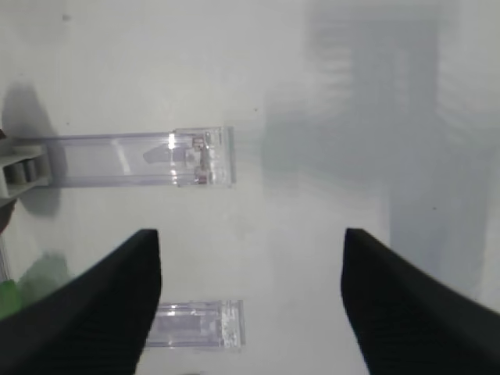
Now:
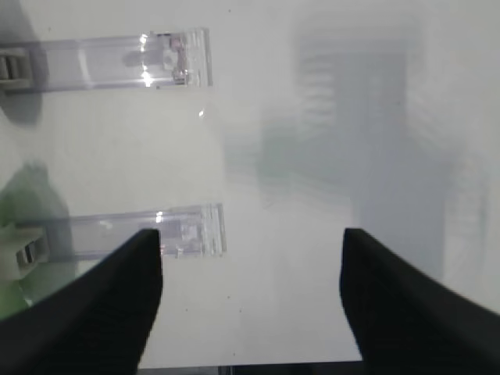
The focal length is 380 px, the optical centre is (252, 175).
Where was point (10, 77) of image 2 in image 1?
[28, 180]
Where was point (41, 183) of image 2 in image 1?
[59, 272]
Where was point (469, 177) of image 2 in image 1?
out of view
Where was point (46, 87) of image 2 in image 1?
[65, 183]
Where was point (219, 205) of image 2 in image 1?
[239, 301]
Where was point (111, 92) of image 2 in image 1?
[131, 188]
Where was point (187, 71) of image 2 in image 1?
[209, 169]
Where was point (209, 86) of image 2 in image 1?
[233, 183]
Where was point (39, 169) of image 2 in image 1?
[58, 259]
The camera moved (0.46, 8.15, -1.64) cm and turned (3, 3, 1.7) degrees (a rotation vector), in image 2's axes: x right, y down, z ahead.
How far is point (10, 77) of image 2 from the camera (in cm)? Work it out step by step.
Match in image 1: (28, 180)
Lens distortion: small
With the camera's turn undone = (28, 180) rotated by (-3, -3, -1.7) degrees = (0, 208)
Disparity in y = 208 - 77 = 131 px
Pixels from centre = 208 - 175 = 33 px
Depth = (focal length * move down - pixels from centre * move ahead) / disparity = (380 * 8.15 - 33 * (-1.64)) / 131 = (3097 - (-54.12)) / 131 = 3151.12 / 131 = 24.1 cm
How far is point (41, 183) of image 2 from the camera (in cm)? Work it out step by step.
Match in image 1: (59, 272)
Lens distortion: small
With the camera's turn undone = (59, 272) rotated by (-3, -3, -1.7) degrees = (33, 303)
Disparity in y = 303 - 183 = 120 px
Pixels from centre = 303 - 175 = 128 px
Depth = (focal length * move down - pixels from centre * move ahead) / disparity = (380 * 8.15 - 128 * (-1.64)) / 120 = (3097 - (-209.92)) / 120 = 3306.92 / 120 = 27.6 cm
